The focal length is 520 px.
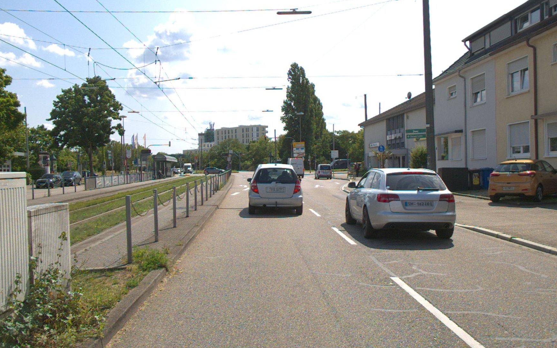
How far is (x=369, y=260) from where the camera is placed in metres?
8.35

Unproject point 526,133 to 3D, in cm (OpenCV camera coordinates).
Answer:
(1156, -182, 2408)

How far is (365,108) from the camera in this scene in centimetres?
7861

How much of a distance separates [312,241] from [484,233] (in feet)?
14.5

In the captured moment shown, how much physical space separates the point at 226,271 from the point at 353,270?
1863 mm

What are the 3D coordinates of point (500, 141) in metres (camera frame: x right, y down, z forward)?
(11.33, -1.58, 26.34)

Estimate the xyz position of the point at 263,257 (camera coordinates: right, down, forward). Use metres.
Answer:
(-0.25, 1.33, 8.60)

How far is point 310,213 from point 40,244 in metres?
12.8

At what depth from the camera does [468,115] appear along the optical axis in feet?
99.2

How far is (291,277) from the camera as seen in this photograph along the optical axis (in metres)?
7.05

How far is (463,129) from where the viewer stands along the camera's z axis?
30854 mm

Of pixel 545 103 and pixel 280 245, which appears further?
pixel 545 103

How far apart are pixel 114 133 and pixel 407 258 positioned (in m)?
69.2

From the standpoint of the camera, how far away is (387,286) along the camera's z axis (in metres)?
6.68

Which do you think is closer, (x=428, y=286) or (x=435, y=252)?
(x=428, y=286)

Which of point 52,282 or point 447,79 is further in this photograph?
point 447,79

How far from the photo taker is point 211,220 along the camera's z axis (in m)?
14.3

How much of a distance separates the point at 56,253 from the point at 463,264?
19.8 ft

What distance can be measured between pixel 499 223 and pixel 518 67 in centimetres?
1381

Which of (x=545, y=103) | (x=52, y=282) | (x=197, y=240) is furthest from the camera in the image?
(x=545, y=103)

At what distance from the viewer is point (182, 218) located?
13.8 meters

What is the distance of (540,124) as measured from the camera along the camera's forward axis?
2274 centimetres

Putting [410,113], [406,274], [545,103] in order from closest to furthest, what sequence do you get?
[406,274]
[545,103]
[410,113]
